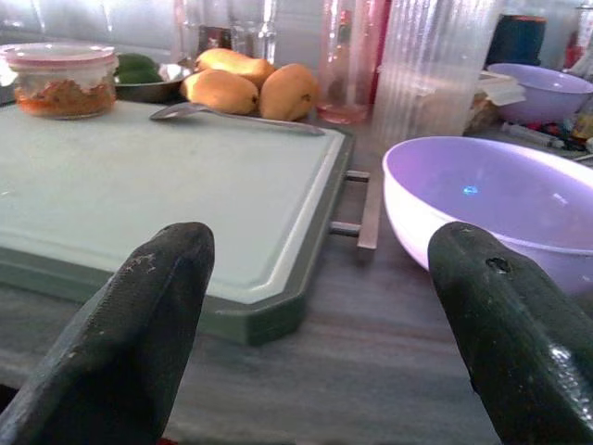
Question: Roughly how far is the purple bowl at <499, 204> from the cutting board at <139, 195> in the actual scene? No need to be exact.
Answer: 25 centimeters

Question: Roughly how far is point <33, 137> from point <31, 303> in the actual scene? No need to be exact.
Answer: 20 centimeters

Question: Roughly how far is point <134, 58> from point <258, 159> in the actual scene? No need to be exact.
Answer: 32 centimeters

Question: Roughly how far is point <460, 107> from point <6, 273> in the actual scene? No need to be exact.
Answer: 37 centimeters

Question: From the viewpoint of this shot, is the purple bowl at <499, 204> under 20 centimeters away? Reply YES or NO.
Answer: NO

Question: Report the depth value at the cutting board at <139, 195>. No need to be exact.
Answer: 25 centimeters

